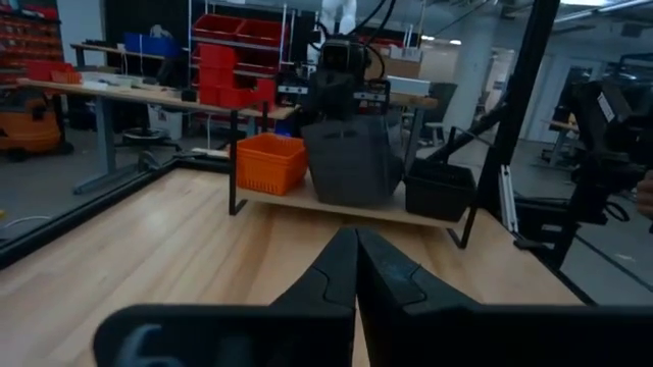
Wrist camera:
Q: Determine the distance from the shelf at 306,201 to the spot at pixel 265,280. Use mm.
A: 177 mm.
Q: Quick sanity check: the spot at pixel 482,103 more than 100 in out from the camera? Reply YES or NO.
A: YES.
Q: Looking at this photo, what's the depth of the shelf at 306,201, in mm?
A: 560 mm.
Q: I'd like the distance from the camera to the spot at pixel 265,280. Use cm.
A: 41.5 cm.
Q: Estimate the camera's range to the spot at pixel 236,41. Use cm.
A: 433.4 cm.
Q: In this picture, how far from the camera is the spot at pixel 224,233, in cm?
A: 51.1 cm.
